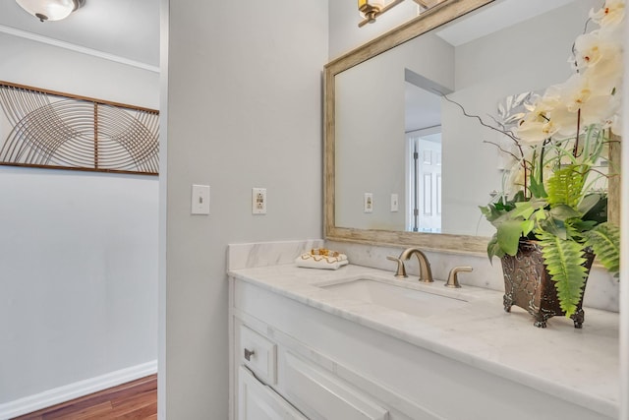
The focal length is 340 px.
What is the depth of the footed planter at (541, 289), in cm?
72.4
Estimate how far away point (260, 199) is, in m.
1.467
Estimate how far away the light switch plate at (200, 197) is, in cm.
130.9
